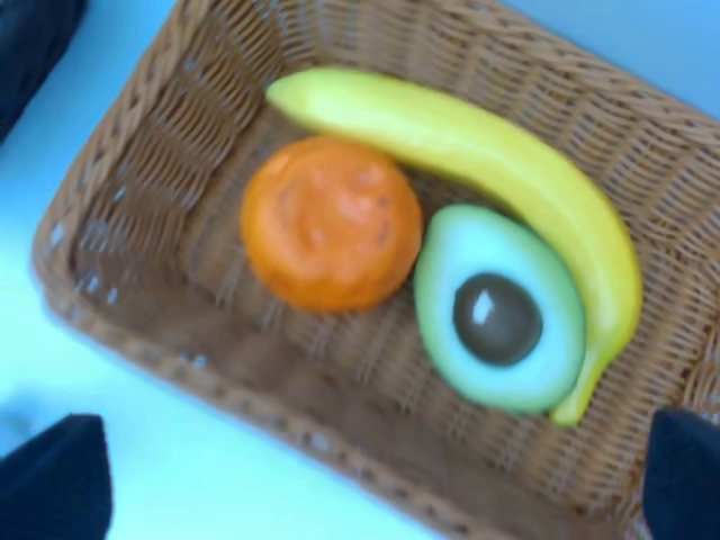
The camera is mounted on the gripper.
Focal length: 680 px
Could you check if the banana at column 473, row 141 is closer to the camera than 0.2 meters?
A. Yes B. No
B.
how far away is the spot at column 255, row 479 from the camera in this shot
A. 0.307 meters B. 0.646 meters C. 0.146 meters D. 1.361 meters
A.
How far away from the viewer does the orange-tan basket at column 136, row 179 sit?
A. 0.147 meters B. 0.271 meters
B.
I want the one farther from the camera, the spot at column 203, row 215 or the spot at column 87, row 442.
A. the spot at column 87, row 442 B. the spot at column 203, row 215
B.
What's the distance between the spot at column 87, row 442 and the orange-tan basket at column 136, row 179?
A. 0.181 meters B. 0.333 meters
A.
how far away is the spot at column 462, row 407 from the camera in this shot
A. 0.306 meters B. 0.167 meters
A.
